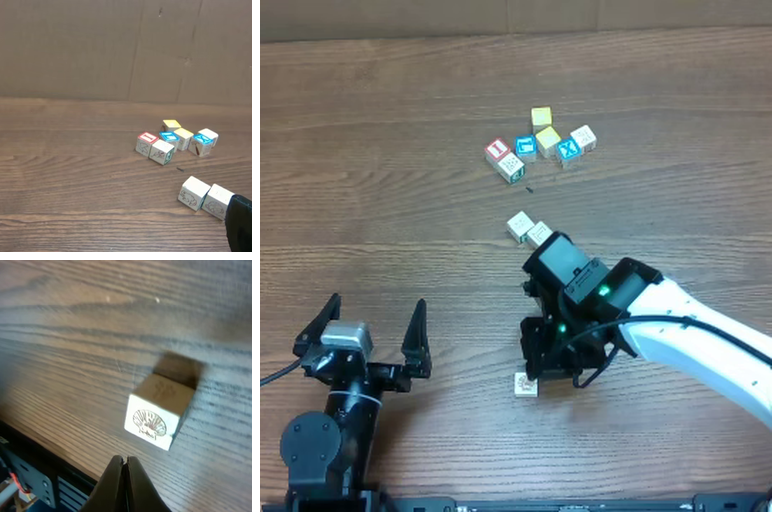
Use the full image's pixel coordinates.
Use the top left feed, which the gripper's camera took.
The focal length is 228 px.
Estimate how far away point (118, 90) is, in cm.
62.3
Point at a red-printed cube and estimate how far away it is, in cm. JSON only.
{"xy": [145, 142], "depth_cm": 41.0}
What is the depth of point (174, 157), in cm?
42.3
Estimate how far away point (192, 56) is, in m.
0.599
